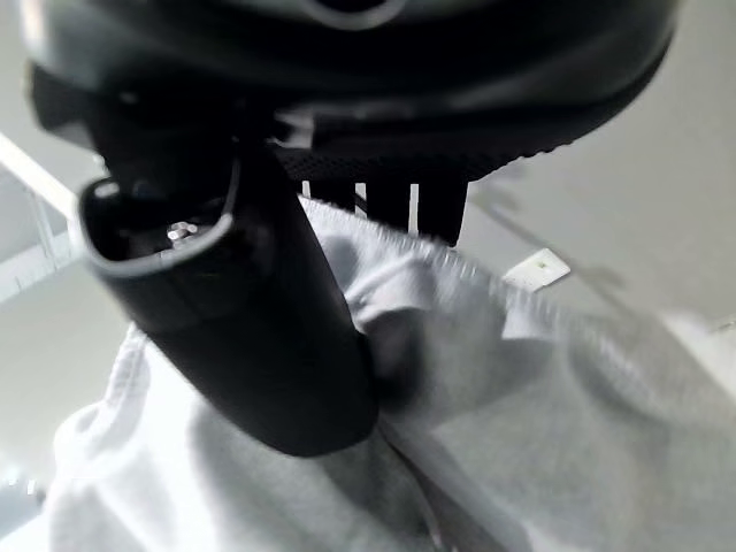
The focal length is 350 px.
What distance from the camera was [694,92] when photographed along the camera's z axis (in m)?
0.489

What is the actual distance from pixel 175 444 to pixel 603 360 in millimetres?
109

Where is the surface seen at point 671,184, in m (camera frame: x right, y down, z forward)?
(0.501, -0.171, 0.570)

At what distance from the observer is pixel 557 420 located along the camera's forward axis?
76mm

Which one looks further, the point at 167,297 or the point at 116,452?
the point at 116,452

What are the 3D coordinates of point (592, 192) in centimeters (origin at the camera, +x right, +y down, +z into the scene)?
(41.2, -17.4, 63.5)

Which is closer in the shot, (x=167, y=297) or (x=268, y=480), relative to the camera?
(x=167, y=297)

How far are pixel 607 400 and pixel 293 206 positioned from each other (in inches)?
3.29

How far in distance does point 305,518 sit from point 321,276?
0.162 feet

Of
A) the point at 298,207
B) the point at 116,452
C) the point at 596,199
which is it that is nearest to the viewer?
the point at 298,207

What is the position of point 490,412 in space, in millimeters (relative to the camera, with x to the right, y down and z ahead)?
(28, 28, 79)

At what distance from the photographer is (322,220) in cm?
11.6

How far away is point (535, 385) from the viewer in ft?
0.254

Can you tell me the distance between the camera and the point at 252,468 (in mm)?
77

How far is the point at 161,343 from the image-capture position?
59 millimetres

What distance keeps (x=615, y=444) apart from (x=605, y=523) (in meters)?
0.017

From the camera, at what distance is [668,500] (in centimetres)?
7.9

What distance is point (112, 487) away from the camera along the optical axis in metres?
0.084

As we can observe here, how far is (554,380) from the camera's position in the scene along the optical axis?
7.7cm

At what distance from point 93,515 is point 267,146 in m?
0.093

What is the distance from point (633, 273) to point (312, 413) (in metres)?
0.824

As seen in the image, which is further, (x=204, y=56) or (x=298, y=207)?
(x=298, y=207)

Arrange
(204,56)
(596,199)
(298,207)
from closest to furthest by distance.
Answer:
(204,56), (298,207), (596,199)
